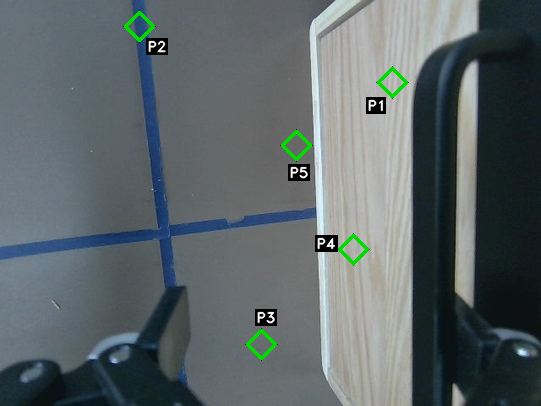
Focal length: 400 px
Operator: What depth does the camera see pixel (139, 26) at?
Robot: Roughly 306 mm
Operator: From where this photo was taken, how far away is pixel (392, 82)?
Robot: Roughly 227 mm
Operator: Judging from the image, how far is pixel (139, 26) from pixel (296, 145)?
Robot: Roughly 156 mm
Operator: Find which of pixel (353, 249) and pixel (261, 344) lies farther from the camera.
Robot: Pixel (261, 344)
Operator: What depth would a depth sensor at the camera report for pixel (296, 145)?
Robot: Roughly 348 mm
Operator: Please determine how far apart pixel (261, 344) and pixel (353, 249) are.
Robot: Roughly 140 mm
